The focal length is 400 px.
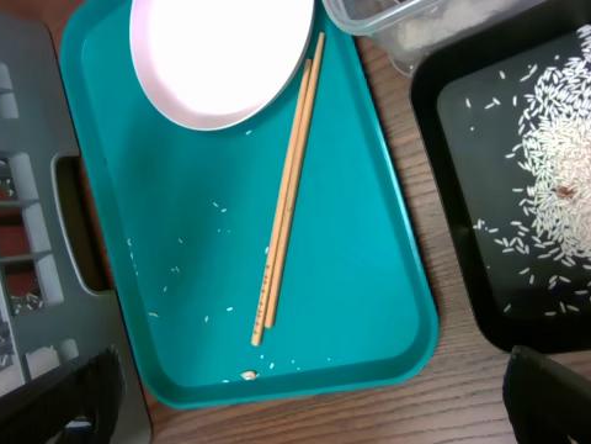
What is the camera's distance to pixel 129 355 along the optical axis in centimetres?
43.3

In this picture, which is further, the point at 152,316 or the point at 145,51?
the point at 152,316

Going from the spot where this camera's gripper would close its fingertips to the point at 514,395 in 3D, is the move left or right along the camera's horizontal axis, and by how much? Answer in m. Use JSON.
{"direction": "right", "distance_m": 0.046}

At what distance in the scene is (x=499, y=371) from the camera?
26.6 centimetres

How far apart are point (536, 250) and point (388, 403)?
158mm

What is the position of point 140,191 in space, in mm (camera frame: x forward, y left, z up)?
(406, 154, 30)

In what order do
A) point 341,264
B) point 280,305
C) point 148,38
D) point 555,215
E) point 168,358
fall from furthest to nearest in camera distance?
point 168,358 → point 148,38 → point 280,305 → point 341,264 → point 555,215

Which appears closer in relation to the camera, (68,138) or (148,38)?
(148,38)

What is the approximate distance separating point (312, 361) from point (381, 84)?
0.740ft

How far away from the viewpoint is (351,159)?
0.303m

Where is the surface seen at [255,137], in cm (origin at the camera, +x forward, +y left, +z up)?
(34.0, 3.3, 7.1)

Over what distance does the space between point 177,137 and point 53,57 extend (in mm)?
205

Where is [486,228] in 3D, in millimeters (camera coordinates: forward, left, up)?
(262, -129, -5)

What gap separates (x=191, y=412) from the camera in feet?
1.328

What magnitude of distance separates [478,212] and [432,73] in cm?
9.6

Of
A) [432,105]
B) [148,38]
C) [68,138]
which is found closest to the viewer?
[432,105]

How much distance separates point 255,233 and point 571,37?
0.857ft

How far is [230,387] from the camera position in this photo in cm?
36.9

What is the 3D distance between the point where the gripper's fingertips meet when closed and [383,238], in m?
0.211

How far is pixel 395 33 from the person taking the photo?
215mm

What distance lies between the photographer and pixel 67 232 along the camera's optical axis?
1.362 feet

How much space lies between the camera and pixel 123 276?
41.6cm

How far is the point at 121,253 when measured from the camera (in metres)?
0.418

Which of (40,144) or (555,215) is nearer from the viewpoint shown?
(555,215)

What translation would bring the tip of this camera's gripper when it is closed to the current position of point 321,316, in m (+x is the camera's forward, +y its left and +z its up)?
(0.228, -0.018, -0.042)

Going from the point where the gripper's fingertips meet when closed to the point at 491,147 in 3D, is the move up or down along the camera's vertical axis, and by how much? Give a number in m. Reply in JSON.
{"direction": "up", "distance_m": 0.084}

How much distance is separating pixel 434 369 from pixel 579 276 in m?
0.115
